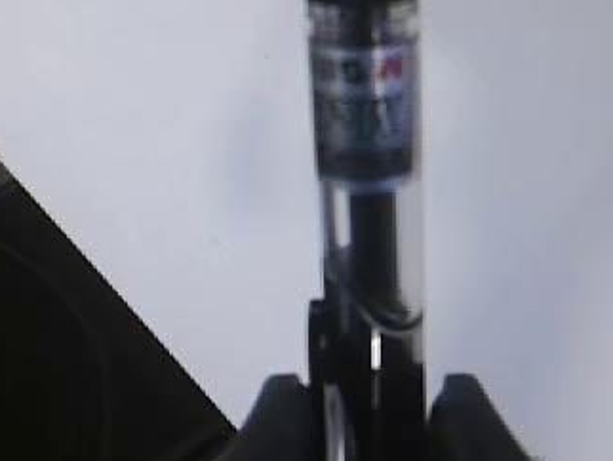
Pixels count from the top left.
Give the depth of the surface at <547, 100> relative to the camera.
A: 15.9 centimetres
B: 30.8 centimetres
B
What's the range from the camera to the pen at <362, 71>?
A: 5.7 centimetres
B: 9.5 centimetres
C: 3.4 centimetres
B
Guess how far the surface at <98, 80> is from the lens.
A: 33.7 centimetres
B: 16.0 centimetres
A
depth from camera for the surface at <473, 280>
A: 31.8 centimetres
B: 68.2 centimetres
A
depth of the surface at <518, 420>
A: 32.0 centimetres
B: 19.0 centimetres
A
i need the depth for the surface at <520, 109>
A: 31.0 centimetres
B: 46.3 centimetres
C: 69.4 centimetres
D: 20.7 centimetres
A
Depth of the surface at <518, 120> from the viewer?
A: 31.0 centimetres
B: 19.9 centimetres
A
